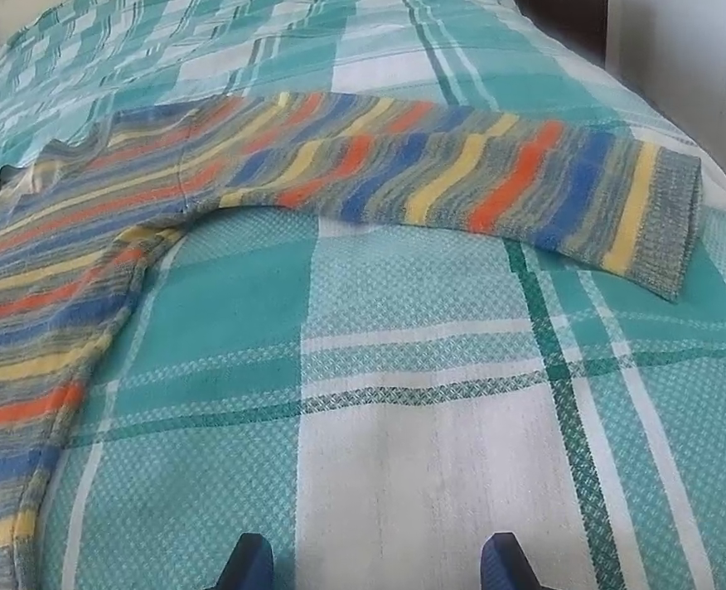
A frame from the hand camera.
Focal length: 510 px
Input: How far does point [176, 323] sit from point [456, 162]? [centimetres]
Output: 14.4
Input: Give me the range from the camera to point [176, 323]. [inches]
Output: 7.6
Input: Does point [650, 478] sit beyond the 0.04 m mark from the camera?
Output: yes
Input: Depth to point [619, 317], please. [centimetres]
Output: 15.5
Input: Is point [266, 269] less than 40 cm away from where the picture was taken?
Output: yes
